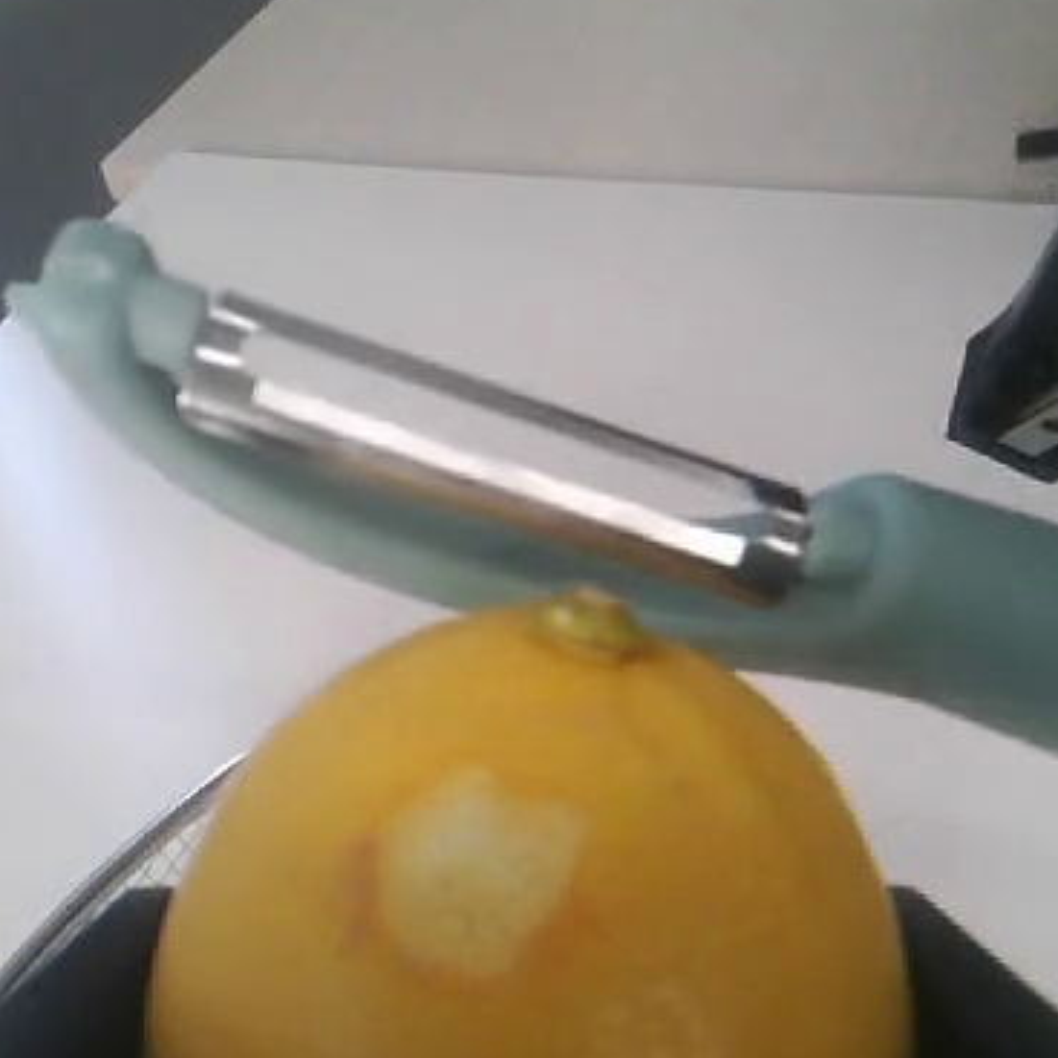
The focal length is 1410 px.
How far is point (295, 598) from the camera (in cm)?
49.9
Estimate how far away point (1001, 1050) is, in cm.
8.8
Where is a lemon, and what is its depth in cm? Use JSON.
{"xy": [529, 972], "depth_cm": 8.2}
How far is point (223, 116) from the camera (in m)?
0.807
